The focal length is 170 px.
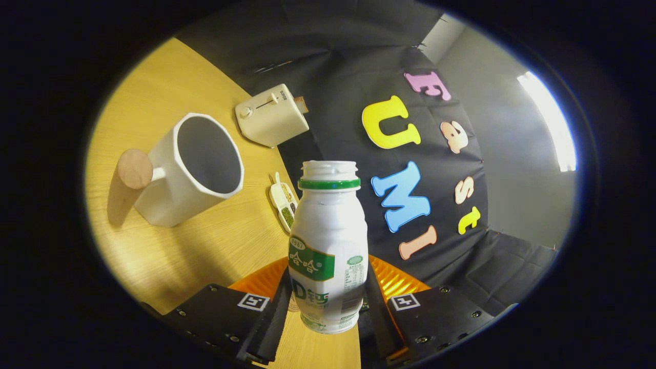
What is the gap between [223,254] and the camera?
17.3 centimetres

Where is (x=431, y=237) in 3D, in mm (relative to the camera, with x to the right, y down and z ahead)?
(603, 316, 845)

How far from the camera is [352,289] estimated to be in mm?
98

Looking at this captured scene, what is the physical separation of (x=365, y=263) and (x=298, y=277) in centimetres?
4.7

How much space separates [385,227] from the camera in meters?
0.830

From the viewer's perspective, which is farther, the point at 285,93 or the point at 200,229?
the point at 285,93

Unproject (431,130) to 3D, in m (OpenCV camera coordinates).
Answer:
(0.561, -0.390, 0.760)

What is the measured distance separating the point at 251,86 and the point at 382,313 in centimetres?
112.7

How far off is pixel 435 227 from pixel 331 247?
0.996 m

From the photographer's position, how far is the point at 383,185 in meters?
0.804

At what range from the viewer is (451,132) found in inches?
29.83

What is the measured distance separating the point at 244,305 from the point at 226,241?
0.175 m

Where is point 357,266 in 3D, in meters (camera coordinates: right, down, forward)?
(0.017, 0.055, 0.097)

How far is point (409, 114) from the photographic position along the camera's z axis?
74.8 cm

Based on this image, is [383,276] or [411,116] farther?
[411,116]

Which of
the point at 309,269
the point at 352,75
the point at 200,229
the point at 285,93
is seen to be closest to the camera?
the point at 309,269

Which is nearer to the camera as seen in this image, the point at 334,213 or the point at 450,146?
the point at 334,213

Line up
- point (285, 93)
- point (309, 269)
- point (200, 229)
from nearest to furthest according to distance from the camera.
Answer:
point (309, 269) → point (200, 229) → point (285, 93)

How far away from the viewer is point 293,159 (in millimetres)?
794

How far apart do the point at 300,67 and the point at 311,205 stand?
1032 mm

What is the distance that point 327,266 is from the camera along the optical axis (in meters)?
0.089

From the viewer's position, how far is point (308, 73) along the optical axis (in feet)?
2.315

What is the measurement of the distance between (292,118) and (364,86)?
1.993ft
